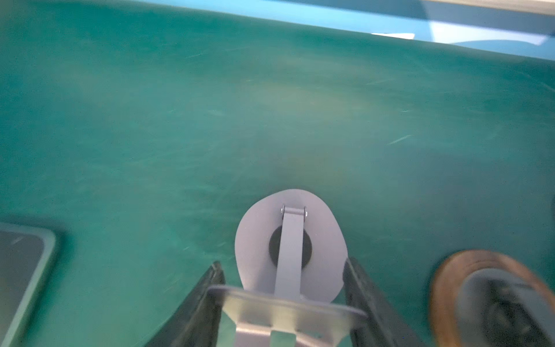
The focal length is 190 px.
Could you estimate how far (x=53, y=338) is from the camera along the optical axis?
0.452ft

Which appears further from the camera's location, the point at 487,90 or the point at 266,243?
the point at 487,90

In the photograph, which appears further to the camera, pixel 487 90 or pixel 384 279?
pixel 487 90

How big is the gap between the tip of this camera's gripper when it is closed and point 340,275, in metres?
0.06

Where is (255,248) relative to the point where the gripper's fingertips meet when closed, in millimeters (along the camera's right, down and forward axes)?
(-16, 8, 44)

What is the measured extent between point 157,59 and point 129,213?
16.1cm

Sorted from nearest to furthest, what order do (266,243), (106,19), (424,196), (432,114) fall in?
(266,243) < (424,196) < (432,114) < (106,19)

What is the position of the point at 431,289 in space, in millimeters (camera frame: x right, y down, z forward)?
(115, 92, 148)

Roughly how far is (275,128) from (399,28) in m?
0.19

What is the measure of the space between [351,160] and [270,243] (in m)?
0.10

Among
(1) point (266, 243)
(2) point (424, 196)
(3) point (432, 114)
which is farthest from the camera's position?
(3) point (432, 114)

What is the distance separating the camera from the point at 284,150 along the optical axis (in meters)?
0.18

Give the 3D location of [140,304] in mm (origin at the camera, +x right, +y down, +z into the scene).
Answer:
(-103, 100, 144)

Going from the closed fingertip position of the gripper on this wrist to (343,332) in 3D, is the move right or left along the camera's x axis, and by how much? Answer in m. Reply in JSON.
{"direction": "right", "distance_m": 0.026}

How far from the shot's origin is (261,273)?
0.424 ft

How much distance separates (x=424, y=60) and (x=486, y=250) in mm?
187

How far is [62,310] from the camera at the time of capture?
0.469 ft

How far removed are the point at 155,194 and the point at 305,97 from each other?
0.17 meters

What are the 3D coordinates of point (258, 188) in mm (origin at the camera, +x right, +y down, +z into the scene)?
(-18, 23, 173)

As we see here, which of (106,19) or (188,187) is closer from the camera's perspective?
(188,187)

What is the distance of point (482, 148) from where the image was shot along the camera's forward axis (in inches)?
7.32

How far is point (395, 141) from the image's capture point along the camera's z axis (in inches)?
7.42

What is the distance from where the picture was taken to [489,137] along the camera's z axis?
7.47 inches

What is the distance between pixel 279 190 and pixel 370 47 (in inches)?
7.48

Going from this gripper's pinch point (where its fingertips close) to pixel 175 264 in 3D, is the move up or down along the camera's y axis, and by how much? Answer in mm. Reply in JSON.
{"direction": "down", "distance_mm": 27}

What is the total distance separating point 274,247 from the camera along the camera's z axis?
13.7 cm

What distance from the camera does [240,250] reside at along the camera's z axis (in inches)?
5.43
